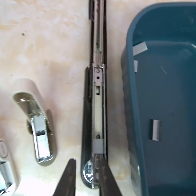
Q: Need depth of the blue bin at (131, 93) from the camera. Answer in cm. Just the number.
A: 13.6
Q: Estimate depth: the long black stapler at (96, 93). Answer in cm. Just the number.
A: 17.3
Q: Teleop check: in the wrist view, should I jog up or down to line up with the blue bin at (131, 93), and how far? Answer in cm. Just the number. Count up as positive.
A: +2.3
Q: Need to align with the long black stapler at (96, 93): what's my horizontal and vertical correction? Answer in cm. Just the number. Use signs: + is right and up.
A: +1.5, +0.5
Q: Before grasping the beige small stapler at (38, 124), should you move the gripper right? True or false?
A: False
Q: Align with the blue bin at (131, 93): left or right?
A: right
